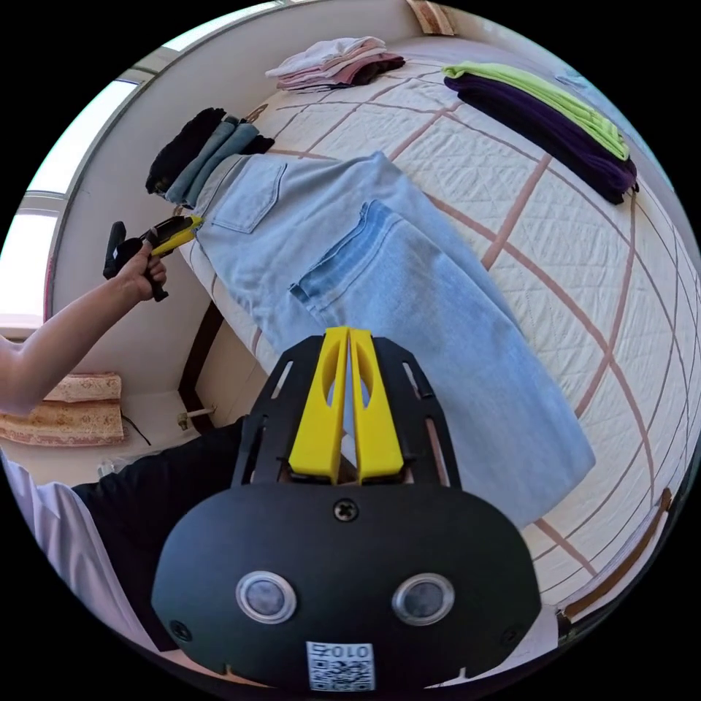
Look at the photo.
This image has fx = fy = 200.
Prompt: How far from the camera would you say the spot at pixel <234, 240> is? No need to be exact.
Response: 27 centimetres

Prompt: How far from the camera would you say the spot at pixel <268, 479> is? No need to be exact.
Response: 6 centimetres

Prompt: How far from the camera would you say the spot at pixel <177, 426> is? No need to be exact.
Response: 117 centimetres

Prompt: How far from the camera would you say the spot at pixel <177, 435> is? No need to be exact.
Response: 112 centimetres

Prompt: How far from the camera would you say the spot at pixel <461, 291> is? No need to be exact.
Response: 18 centimetres

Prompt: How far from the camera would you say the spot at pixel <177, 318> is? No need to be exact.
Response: 102 centimetres

